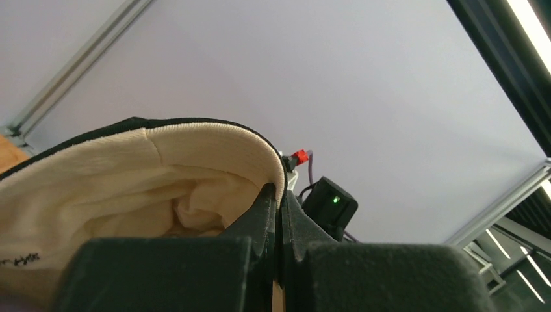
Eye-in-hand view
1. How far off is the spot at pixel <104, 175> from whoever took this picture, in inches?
4.9 inches
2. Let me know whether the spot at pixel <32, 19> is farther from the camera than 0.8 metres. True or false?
false
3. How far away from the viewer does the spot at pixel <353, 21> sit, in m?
0.658 metres
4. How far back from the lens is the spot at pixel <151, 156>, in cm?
12.4 centimetres
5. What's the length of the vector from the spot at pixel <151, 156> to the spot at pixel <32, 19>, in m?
0.538 metres
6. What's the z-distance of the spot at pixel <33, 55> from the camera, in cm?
51.4 centimetres
